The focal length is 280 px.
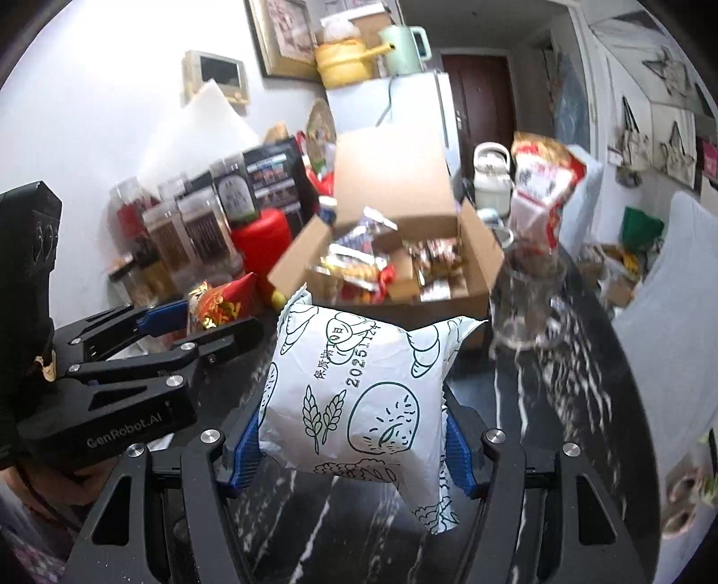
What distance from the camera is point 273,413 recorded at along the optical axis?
8.7 cm

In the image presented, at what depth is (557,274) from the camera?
261 millimetres

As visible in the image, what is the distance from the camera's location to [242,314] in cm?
13.8

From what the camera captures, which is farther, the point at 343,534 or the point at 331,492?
the point at 331,492

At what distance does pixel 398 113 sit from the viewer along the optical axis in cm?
90.3

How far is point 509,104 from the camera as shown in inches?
98.49

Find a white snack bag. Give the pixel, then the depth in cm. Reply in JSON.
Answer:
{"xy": [359, 395], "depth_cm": 8.4}

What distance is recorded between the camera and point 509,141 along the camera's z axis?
111.55 inches

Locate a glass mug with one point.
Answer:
(525, 292)

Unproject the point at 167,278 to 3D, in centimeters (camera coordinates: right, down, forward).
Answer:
(-31.5, -4.8, 38.9)

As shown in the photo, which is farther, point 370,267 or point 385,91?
point 385,91

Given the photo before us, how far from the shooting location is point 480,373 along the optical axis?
0.293 metres

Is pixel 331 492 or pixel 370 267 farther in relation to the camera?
pixel 370 267

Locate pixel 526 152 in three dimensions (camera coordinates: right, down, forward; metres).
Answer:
(0.297, -0.265, 0.352)

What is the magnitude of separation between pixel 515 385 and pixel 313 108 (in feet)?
2.577

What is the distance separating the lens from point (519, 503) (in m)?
0.045

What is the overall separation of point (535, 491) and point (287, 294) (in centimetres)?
34.7

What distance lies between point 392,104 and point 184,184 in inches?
35.94

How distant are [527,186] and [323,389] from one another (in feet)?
1.520
